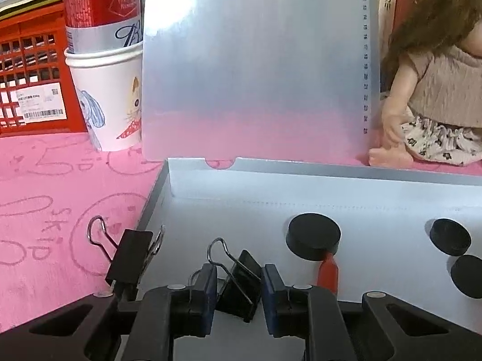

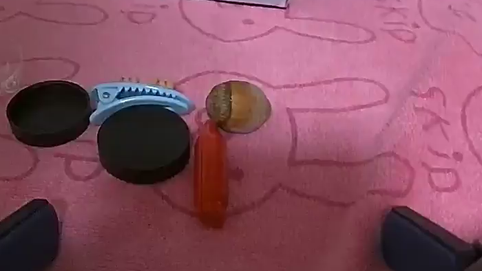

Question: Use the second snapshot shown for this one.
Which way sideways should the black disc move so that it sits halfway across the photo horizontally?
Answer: Right.

